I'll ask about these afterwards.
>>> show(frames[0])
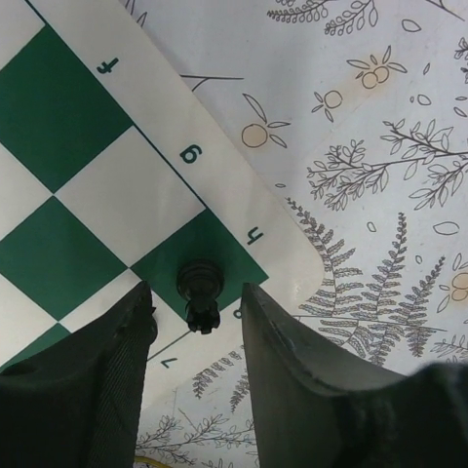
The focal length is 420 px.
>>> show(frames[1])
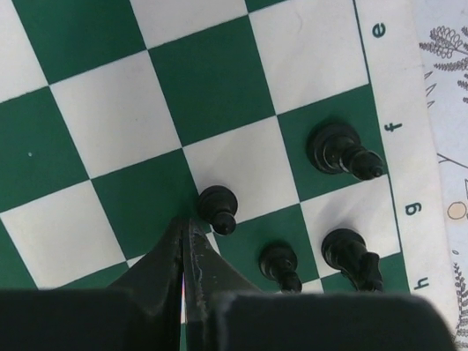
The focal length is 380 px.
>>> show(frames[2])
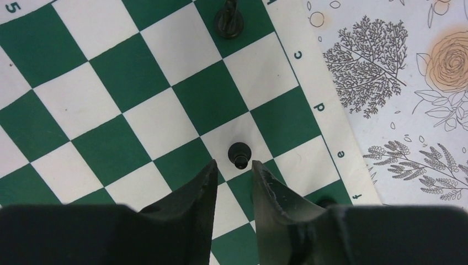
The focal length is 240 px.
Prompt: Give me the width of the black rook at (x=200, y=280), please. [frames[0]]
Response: 0.013 metres

